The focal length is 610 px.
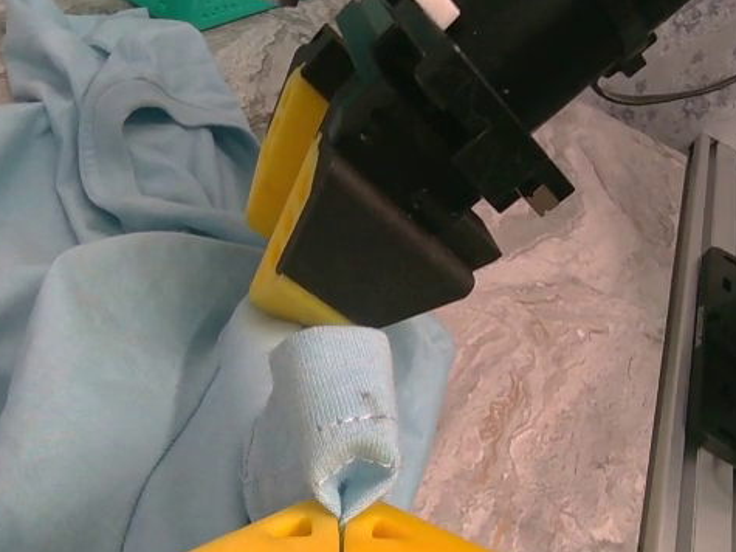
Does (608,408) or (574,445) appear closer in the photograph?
(574,445)

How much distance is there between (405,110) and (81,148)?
9.16 inches

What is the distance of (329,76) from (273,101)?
0.253 metres

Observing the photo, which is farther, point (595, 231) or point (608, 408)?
point (595, 231)

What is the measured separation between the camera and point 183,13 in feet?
1.494

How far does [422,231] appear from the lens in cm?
16.6

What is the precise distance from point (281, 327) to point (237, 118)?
0.226m

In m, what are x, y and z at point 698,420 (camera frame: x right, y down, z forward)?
(0.188, 0.083, 0.353)

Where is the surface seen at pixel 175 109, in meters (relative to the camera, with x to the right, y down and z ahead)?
(-0.109, -0.094, 0.342)

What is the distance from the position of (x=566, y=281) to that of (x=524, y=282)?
0.035 meters

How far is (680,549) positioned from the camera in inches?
11.71

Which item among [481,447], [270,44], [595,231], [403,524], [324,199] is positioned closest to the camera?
[403,524]

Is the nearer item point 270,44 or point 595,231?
point 595,231

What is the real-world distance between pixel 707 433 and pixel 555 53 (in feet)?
0.901

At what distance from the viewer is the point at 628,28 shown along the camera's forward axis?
162mm

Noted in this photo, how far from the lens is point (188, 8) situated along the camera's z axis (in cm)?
45.3

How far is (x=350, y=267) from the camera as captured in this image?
166 millimetres

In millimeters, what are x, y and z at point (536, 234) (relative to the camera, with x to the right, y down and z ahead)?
(119, -29, 439)

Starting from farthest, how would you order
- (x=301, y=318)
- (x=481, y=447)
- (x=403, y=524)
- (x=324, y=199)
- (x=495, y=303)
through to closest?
1. (x=495, y=303)
2. (x=481, y=447)
3. (x=301, y=318)
4. (x=324, y=199)
5. (x=403, y=524)

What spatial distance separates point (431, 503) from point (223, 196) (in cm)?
19.7

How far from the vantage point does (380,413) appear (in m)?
0.084

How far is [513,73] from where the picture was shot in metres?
0.165

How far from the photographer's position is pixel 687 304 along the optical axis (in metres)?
0.437
